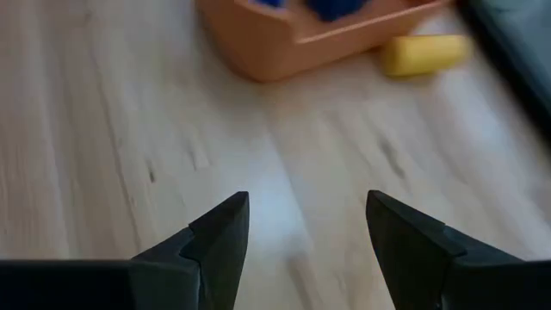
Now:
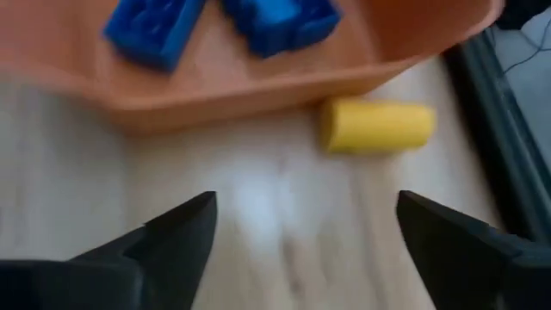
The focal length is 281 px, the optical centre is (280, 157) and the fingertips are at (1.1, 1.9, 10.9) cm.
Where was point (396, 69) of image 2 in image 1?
[431, 7]
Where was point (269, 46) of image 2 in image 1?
[333, 12]
